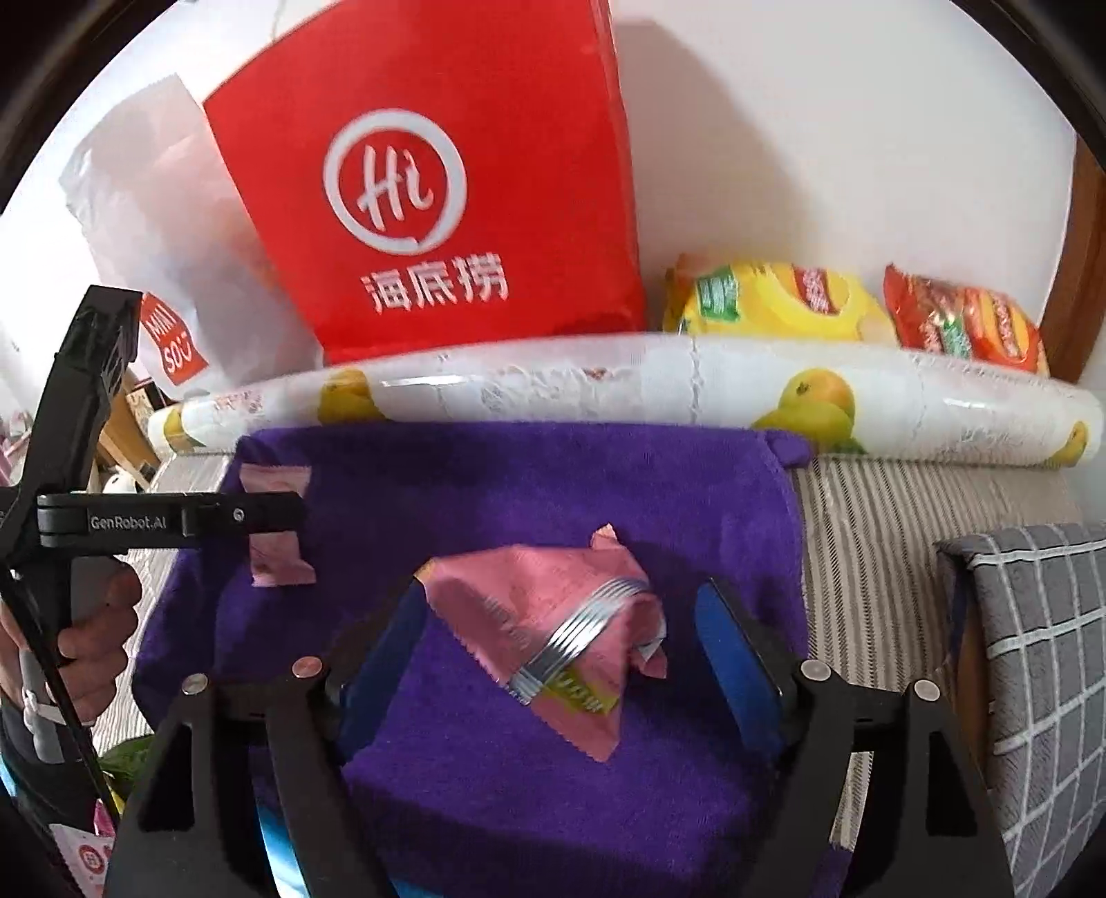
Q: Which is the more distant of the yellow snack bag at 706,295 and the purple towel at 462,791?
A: the yellow snack bag
